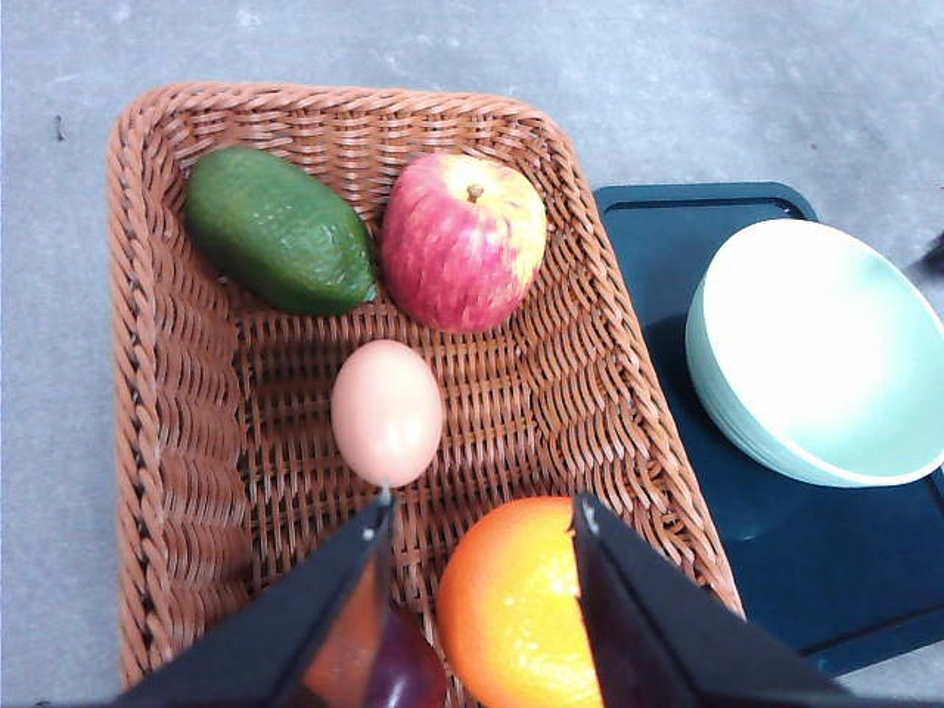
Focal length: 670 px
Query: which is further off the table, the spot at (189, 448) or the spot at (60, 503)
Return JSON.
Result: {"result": "spot at (189, 448)"}
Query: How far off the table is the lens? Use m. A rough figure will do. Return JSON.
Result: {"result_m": 0.29}
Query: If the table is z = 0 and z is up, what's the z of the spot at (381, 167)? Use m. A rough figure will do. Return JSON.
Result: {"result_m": 0.03}
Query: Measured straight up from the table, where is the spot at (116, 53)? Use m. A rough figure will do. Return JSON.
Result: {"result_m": 0.00}
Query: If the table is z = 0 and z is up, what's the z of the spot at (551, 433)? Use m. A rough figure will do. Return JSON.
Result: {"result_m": 0.02}
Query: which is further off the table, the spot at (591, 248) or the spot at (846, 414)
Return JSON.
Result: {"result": "spot at (591, 248)"}
